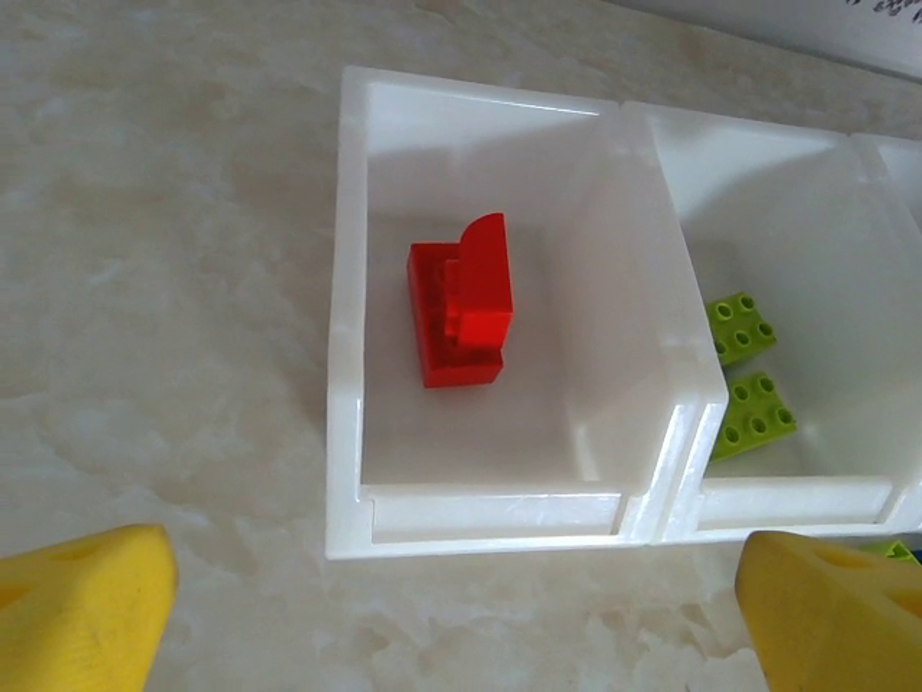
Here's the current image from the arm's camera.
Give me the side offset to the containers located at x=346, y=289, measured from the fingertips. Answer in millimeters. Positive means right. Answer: -35
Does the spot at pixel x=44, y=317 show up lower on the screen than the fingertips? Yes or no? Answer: No.
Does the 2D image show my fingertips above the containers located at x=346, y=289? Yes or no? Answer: No.
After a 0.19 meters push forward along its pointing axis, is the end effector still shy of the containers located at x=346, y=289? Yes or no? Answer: No.
